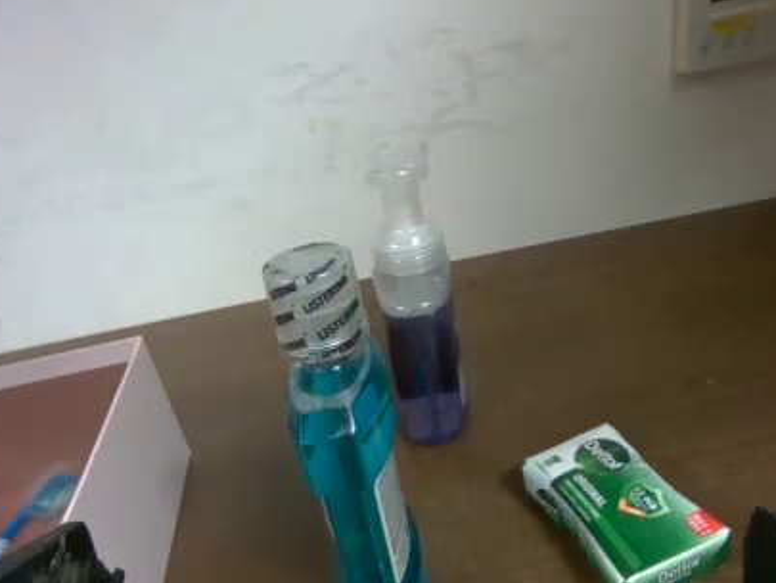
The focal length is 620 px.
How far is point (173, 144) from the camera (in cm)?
55.7
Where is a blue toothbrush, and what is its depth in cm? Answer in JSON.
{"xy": [52, 493], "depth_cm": 39.6}
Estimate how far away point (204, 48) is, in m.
0.522
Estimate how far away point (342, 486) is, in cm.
22.2
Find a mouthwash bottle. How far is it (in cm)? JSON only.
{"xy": [343, 417], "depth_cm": 21.2}
